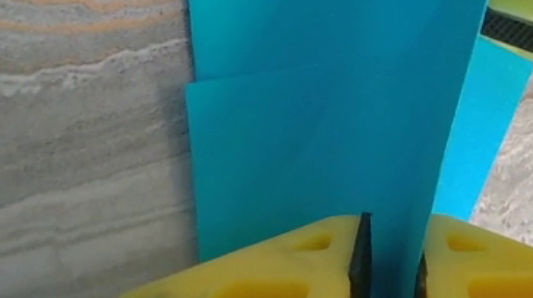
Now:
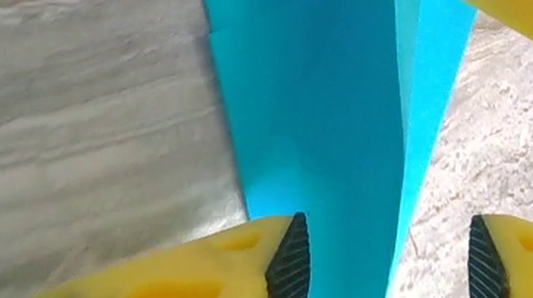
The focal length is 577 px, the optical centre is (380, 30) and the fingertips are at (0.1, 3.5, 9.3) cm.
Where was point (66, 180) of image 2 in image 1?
[84, 267]
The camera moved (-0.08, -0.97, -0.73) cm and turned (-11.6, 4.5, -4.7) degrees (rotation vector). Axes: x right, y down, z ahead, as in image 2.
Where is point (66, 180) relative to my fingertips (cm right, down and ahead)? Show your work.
Match in image 1: (84, 267)
Lens distortion: small
With the camera's turn undone = (84, 267) rotated by (11.6, -4.5, 4.7) degrees = (29, 121)
Parallax in y = 121 − 180 = -59 px
Pixels from centre = 121 − 30 = 91 px
Depth = (focal length × move down − pixels from centre × move ahead) / parallax = (577 × (-0.97) − 91 × (-0.73)) / (-59) = (-559.69 − (-66.43)) / (-59) = -493.26 / (-59) = 8.4 cm
Right of the camera = (x − centre x) × depth / focal length = (66 − 380) × 8.4 / 577 = -4.6 cm
Down from the camera = (y − centre y) × depth / focal length = (180 − 30) × 8.4 / 577 = 2.2 cm
Offset = (right, down, depth) − fingertips = (-4.6, 2.2, 8.4) − (0.1, 3.5, 9.3) = (-4.7, -1.3, -0.9) cm
Between the fingers? maybe
